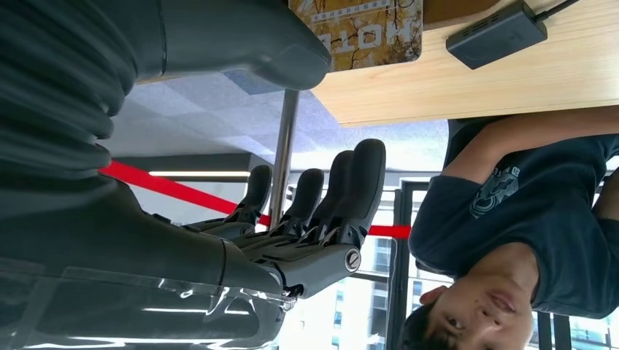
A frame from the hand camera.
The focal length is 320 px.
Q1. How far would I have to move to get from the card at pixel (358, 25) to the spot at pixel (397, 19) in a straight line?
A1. about 1.2 centimetres

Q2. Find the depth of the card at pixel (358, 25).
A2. about 10.0 centimetres

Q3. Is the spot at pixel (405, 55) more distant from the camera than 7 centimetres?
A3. yep

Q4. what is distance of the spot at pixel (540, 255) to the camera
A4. about 43.1 centimetres

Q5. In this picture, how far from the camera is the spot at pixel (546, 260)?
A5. about 43.0 centimetres

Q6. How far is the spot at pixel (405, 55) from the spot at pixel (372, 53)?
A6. about 1.0 centimetres

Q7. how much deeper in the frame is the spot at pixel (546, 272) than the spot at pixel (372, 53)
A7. about 33.2 centimetres

